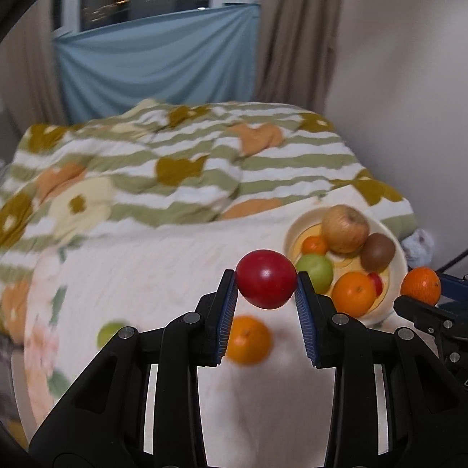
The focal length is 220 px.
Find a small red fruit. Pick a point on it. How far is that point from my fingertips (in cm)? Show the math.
Where the fingertips would meet: pixel (266, 278), depth ≈ 13.1 cm
Small red fruit: pixel (266, 279), depth ≈ 10.4 cm
Ahead = object depth - fingertip depth = 10.4 - 13.1 = -2.7 cm
Right of the fingertips ≈ 0.0 cm
Down from the fingertips ≈ -0.6 cm
Straight-line distance = sqrt(ahead^2 + right^2 + down^2) = sqrt((-2.7)^2 + 0.0^2 + (-0.6)^2) = 2.8 cm
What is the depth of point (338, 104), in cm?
109.7
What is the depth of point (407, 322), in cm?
25.8
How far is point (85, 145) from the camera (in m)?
0.60
